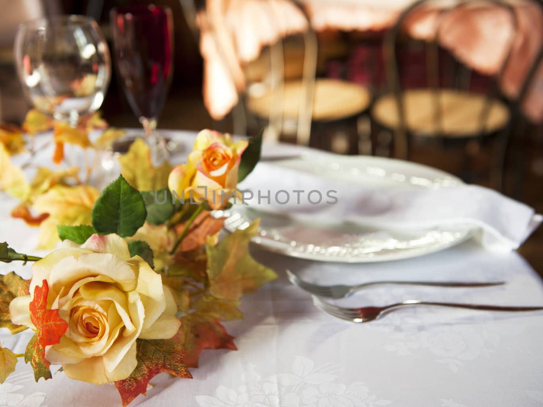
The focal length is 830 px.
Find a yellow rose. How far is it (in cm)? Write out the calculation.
Position in the image: (100, 307)
Endpoints: (54, 252), (136, 366)
Apparent size = sqrt((136 - 54)**2 + (366 - 252)**2) = 140 px
True size ~ 9.7 cm
Depth = focal length * true size / apparent size = 830 * 9.7 / 140 = 57.5 cm
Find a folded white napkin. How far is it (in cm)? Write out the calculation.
Position in the image: (392, 205)
Endpoints: (242, 188), (540, 223)
Apparent size = sqrt((540 - 242)**2 + (223 - 188)**2) = 300 px
True size ~ 28.6 cm
Depth = focal length * true size / apparent size = 830 * 28.6 / 300 = 79.1 cm
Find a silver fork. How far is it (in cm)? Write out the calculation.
Position in the image: (409, 303)
Endpoints: (316, 307), (541, 307)
Apparent size = 541 - 316 = 225 px
True size ~ 18.6 cm
Depth = focal length * true size / apparent size = 830 * 18.6 / 225 = 68.6 cm
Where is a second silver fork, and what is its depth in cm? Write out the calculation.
Position in the image: (353, 288)
Endpoints: (294, 284), (504, 282)
Apparent size = sqrt((504 - 294)**2 + (284 - 282)**2) = 210 px
True size ~ 18.0 cm
Depth = focal length * true size / apparent size = 830 * 18.0 / 210 = 71.1 cm
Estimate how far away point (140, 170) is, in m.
0.707
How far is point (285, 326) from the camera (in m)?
0.677
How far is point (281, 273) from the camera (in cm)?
74.8
